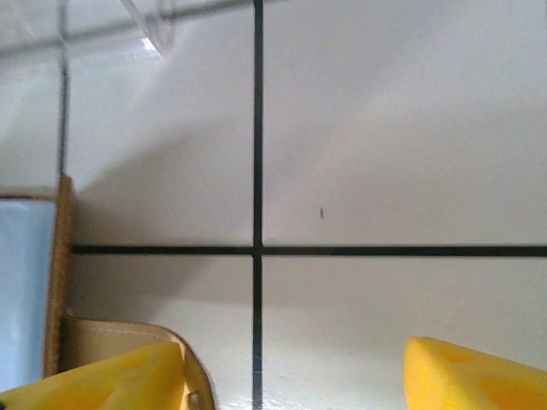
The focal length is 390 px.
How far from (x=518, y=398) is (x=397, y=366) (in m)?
0.06

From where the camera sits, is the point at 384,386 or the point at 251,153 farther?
the point at 251,153

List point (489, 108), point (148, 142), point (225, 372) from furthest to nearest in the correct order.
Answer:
point (148, 142)
point (225, 372)
point (489, 108)

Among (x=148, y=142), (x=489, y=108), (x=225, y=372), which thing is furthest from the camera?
(x=148, y=142)

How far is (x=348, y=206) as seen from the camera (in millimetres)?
137

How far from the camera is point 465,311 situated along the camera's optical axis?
0.12 metres

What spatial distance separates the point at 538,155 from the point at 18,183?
8.67 inches

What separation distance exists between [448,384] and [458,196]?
0.07 m

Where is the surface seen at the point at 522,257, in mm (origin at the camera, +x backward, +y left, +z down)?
(-117, -76, 16)

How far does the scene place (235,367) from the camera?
0.14 metres

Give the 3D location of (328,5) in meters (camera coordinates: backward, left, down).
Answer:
(-0.147, -0.020, -0.074)

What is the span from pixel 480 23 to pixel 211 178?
0.356ft

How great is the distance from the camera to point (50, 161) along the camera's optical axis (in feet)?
0.62

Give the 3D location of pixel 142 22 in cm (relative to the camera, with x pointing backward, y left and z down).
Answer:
(-17.4, 5.7, -8.0)

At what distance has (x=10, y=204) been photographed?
177 mm

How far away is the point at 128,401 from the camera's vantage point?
0.214ft

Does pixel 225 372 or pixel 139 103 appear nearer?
pixel 225 372

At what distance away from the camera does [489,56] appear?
126 mm

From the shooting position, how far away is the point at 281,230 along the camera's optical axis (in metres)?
0.14

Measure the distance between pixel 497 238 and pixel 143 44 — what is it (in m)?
0.16

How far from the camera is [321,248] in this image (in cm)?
13.9

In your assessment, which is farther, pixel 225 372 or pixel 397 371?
pixel 225 372

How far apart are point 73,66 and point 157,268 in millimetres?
105
